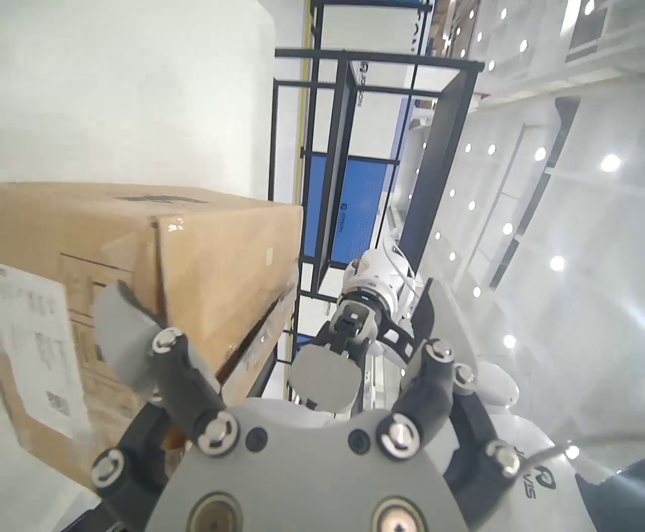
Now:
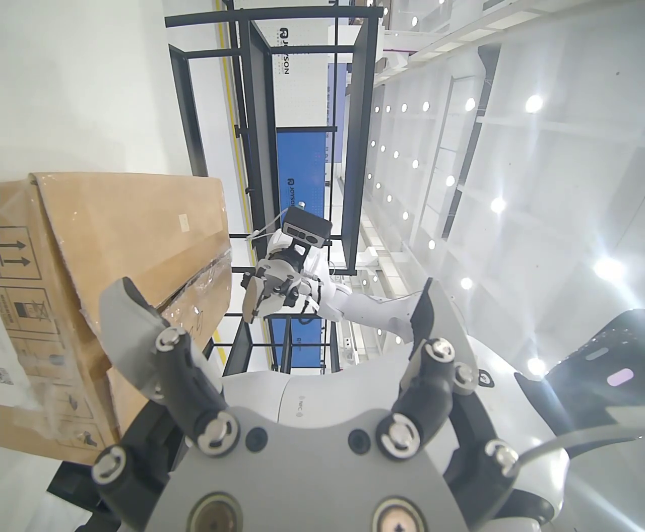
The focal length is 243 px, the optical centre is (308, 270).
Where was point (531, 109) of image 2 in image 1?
[607, 168]
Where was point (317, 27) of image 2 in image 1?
[395, 64]
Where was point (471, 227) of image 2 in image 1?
[524, 282]
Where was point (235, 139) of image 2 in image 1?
[299, 159]
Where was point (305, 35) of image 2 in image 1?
[381, 70]
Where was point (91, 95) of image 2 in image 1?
[207, 119]
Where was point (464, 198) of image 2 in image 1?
[521, 250]
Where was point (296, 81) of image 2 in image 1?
[368, 114]
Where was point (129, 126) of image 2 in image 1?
[230, 149]
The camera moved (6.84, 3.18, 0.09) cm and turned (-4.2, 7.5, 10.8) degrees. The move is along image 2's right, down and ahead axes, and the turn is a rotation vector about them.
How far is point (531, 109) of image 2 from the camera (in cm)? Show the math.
Match in image 1: (607, 168)
Lens distortion: too large to triangulate
Depth by eye: about 295.8 cm
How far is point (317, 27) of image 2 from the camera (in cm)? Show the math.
Match in image 1: (395, 64)
Lens distortion: too large to triangulate
Depth by eye: about 226.3 cm
